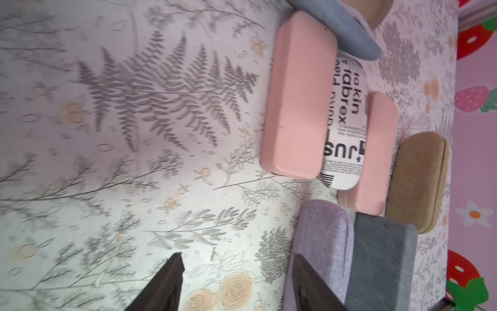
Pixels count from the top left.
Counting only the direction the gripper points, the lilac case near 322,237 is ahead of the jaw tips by 6.7 centimetres.
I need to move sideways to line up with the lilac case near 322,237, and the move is 8.4 centimetres right.
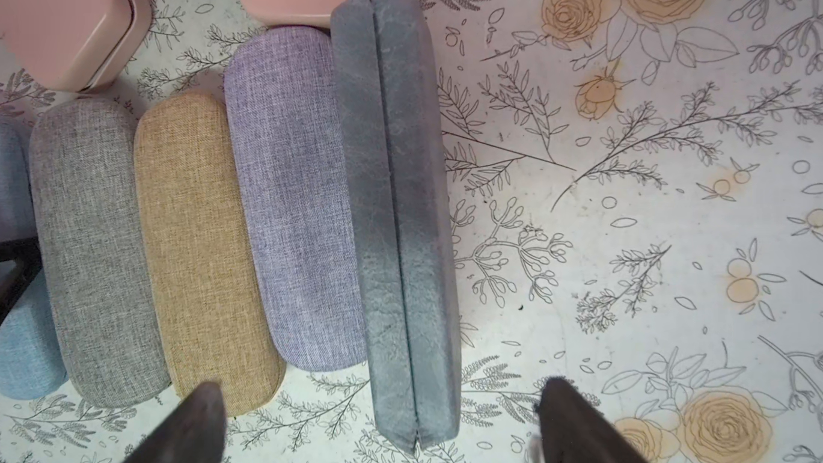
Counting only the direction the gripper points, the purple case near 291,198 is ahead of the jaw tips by 10.3 centimetres.
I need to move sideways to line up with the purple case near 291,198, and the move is 4.3 centimetres left.
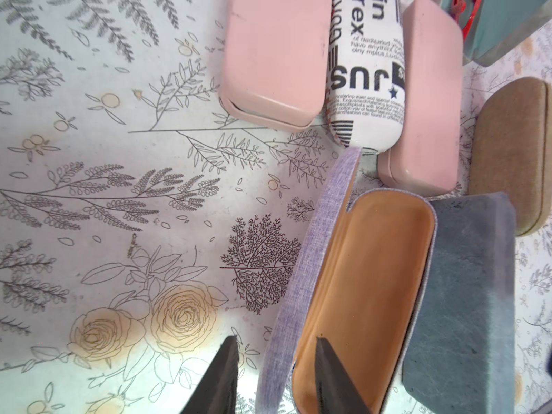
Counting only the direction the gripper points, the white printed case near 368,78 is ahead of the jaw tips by 12.9 centimetres.
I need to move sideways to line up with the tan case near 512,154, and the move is 22.7 centimetres right.
